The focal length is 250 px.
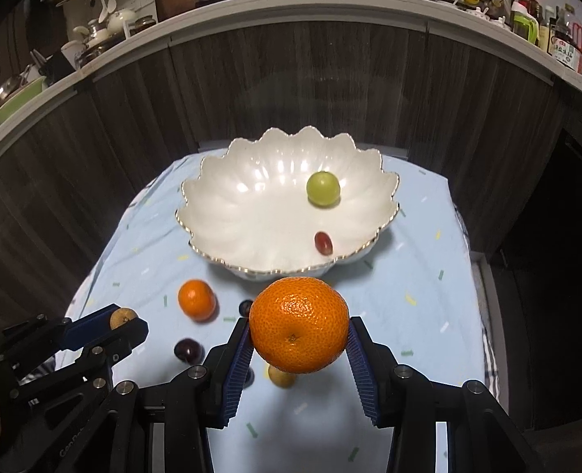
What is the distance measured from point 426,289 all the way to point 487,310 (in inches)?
27.28

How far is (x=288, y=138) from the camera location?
0.404 meters

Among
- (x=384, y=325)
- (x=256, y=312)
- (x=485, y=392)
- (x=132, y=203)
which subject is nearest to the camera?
(x=485, y=392)

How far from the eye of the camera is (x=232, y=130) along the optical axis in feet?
2.078

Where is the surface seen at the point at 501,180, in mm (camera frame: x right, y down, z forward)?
(585, -174, 517)

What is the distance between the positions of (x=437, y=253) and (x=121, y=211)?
40.47 inches

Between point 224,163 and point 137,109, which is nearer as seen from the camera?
point 224,163

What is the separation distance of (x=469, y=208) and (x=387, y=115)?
1.261ft

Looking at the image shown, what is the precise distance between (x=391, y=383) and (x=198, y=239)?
9.99 inches

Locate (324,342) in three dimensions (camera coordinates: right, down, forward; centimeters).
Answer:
(1.3, 4.3, 9.6)

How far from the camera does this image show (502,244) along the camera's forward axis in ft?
2.020

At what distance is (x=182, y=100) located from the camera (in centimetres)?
57.5

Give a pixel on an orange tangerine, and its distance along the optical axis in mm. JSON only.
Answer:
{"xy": [300, 330], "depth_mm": 98}

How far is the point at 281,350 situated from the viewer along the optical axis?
0.099 metres

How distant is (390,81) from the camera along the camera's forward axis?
0.447 metres

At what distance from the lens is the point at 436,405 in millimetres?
57

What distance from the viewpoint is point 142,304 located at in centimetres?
27.7

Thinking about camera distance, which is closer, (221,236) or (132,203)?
(221,236)
